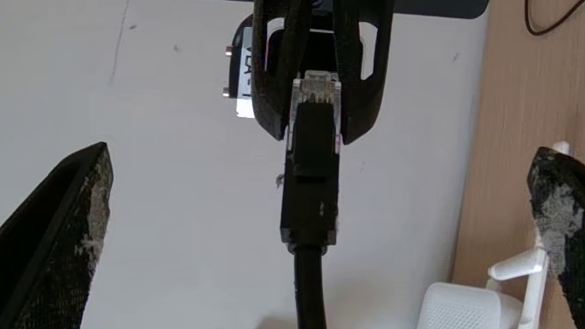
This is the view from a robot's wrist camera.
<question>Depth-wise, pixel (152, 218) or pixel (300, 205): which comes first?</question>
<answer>pixel (300, 205)</answer>
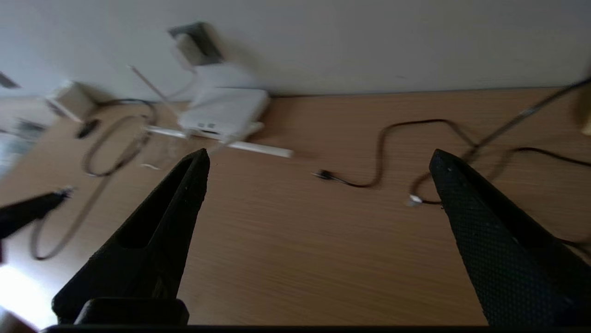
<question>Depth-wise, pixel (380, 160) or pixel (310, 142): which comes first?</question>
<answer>pixel (380, 160)</answer>
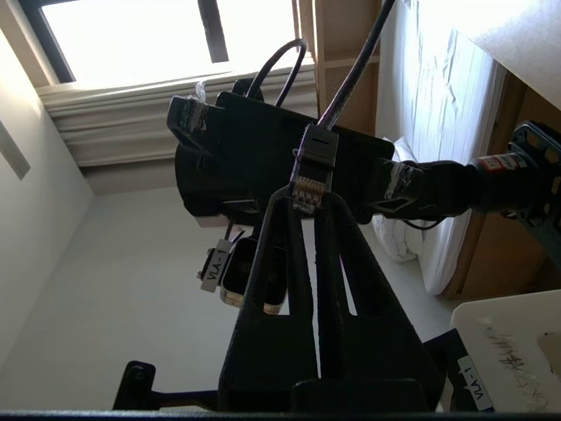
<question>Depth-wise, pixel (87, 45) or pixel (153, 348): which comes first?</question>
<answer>pixel (153, 348)</answer>
